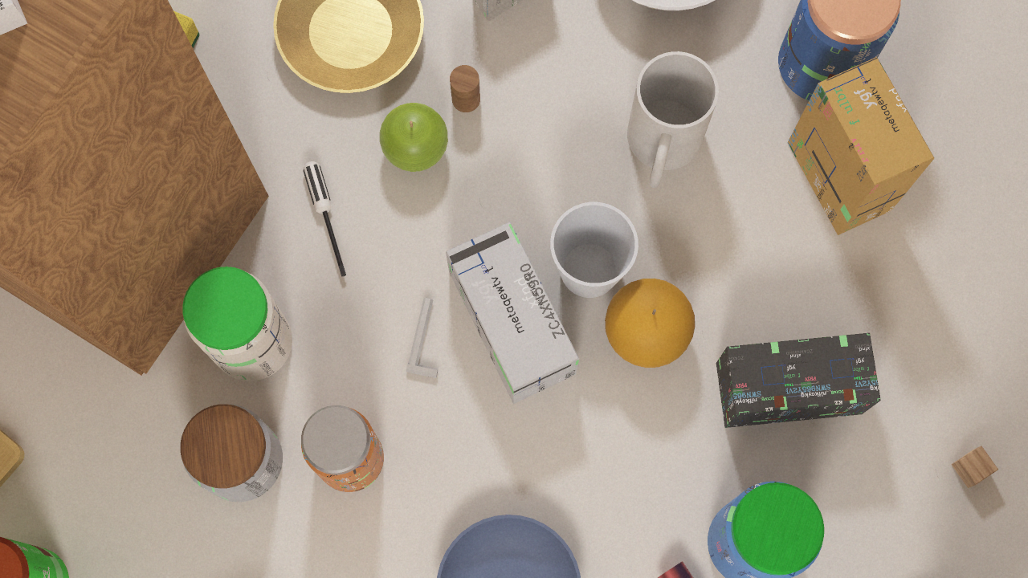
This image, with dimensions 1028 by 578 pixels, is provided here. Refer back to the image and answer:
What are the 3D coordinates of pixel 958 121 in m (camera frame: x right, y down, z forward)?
(0.429, -0.161, 1.431)

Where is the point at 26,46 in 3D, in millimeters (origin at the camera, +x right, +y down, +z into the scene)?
(-308, -153, 937)

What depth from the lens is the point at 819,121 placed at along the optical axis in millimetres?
1317

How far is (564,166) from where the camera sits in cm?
141.9

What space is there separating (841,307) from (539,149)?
32.2cm

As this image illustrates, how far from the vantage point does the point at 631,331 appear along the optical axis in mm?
1309

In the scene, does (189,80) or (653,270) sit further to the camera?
(653,270)

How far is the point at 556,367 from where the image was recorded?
1296 mm

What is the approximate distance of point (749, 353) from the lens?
129.8 cm

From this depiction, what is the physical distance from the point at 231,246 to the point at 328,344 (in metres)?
0.13

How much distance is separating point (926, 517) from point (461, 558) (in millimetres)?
420

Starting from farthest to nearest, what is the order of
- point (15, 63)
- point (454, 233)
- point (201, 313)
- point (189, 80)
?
1. point (454, 233)
2. point (201, 313)
3. point (189, 80)
4. point (15, 63)

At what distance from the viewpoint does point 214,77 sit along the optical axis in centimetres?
144.2

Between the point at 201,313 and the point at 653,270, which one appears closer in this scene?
the point at 201,313

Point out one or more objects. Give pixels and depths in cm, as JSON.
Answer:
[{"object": "hex key", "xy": [419, 343], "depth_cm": 136.8}, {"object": "jar", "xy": [237, 323], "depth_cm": 123.5}]

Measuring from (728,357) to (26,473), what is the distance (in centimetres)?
64.1

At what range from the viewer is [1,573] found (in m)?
1.20

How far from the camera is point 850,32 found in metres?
1.29
